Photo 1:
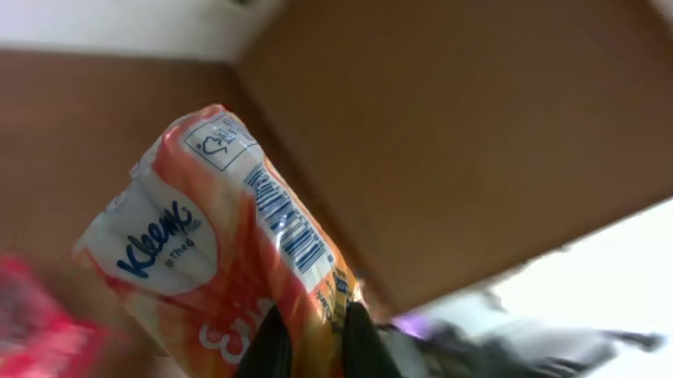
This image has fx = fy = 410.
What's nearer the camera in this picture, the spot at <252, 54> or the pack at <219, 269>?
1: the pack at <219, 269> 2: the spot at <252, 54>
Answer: 1
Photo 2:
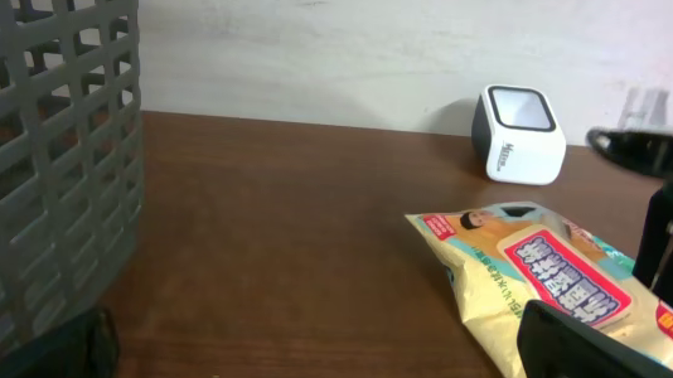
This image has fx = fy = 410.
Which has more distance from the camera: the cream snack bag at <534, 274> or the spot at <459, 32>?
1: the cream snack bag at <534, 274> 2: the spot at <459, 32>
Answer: 2
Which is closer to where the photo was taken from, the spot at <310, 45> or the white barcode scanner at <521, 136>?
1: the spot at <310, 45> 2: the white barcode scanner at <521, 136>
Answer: 2
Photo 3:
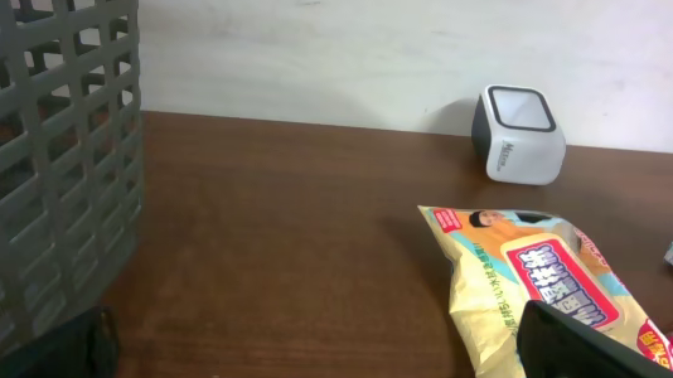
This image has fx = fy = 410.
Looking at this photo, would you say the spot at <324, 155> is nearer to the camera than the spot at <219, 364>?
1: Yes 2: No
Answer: 2
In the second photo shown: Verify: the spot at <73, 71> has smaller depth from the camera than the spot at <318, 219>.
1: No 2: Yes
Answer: 2
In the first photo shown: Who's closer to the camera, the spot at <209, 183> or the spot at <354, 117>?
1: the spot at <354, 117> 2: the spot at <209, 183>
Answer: 2
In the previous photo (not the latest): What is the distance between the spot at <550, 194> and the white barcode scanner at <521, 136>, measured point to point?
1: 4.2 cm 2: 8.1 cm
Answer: 2
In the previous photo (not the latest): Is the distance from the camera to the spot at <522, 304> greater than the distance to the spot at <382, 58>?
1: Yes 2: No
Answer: 2
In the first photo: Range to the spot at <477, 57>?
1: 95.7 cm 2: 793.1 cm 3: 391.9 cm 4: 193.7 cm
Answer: 1
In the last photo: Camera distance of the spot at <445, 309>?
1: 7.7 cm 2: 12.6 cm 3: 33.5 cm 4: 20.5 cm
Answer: 3
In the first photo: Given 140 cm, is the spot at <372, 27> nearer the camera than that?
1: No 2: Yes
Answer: 2
